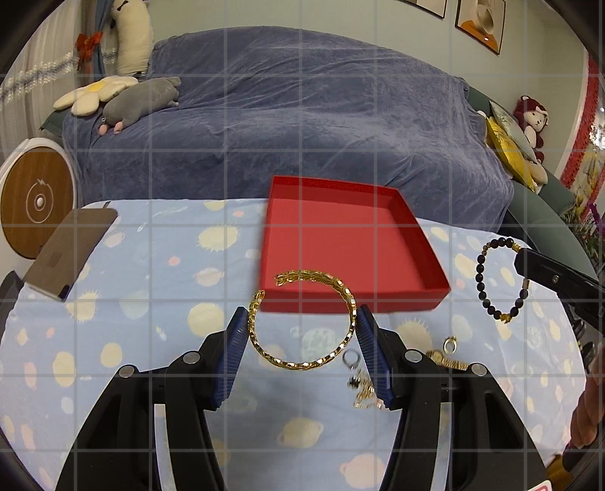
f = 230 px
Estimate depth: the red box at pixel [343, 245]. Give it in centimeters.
Approximately 36.3 cm.
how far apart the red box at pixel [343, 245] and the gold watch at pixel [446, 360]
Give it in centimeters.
23.0 cm
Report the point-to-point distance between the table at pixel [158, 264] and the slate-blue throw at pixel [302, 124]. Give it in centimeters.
The distance is about 70.9 cm.
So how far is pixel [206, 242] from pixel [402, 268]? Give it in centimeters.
Best guess: 30.1 cm.
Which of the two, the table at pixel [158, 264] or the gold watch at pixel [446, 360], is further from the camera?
It would be the table.
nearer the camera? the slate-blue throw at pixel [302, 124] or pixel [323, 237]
Pixel [323, 237], I think.
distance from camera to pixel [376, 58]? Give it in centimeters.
Approximately 92.5 cm.
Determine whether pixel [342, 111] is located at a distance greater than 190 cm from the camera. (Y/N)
N
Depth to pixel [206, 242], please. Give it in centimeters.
It's roughly 32.9 cm from the lens.
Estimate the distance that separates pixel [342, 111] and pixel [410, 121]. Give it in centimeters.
Best guess: 36.8 cm.
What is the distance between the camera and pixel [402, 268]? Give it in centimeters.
Depth: 34.2 cm.
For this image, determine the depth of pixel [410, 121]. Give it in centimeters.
Maybe 97.1 cm.
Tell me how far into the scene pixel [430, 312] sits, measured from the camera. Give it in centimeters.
I'd say 29.0 cm.
